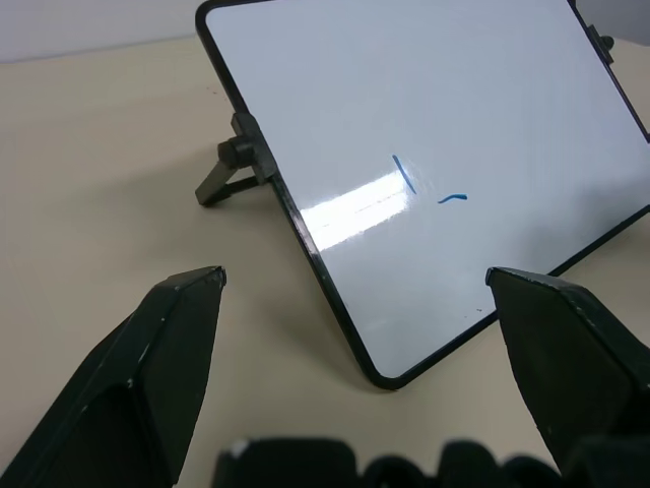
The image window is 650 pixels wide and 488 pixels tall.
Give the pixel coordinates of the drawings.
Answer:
(405, 176)

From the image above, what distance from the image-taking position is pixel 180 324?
7.3cm

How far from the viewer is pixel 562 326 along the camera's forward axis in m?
0.073

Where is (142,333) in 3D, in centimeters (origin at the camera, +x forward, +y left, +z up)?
(6.5, 3.0, -1.4)

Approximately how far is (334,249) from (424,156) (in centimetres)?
7.5

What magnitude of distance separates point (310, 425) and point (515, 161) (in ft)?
0.617

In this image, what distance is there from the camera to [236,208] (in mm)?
273

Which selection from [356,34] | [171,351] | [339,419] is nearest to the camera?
[171,351]

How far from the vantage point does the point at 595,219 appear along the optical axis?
0.254m

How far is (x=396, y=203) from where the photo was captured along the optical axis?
0.201 m

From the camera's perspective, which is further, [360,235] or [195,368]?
[360,235]

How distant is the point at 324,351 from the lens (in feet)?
0.631

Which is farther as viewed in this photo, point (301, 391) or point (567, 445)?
point (301, 391)

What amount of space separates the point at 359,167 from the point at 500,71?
13.1cm

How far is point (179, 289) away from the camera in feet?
0.251

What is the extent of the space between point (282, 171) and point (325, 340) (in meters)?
0.083

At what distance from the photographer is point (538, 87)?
26.3 cm

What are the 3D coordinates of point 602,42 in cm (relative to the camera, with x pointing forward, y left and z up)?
(30.3, -21.2, 15.7)
